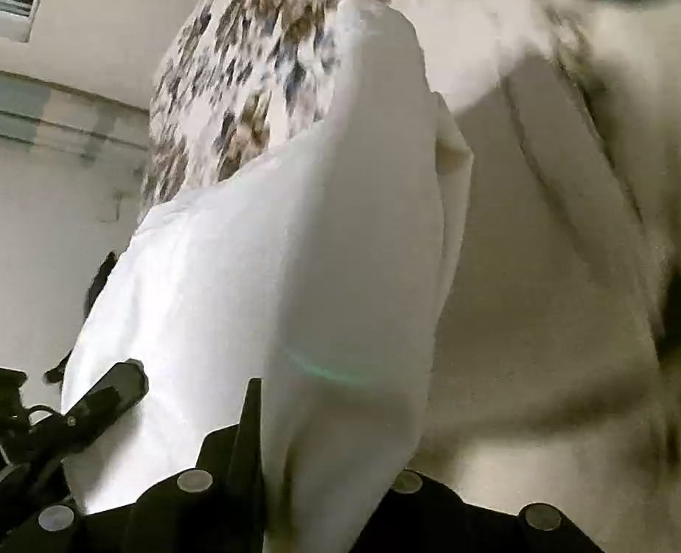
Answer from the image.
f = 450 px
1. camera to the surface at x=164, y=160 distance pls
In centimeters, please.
89.9
